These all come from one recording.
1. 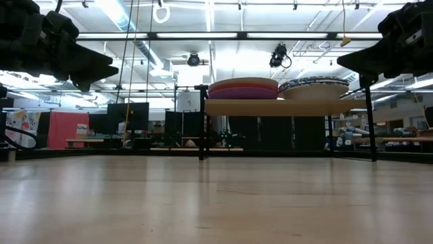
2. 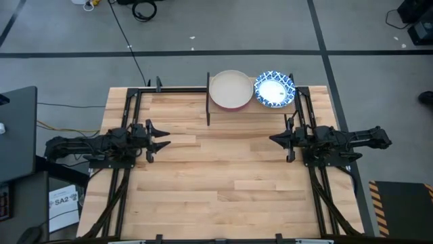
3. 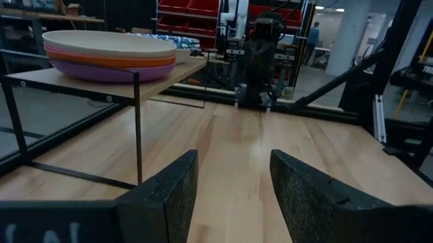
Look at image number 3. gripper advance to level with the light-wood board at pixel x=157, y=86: 24 centimeters
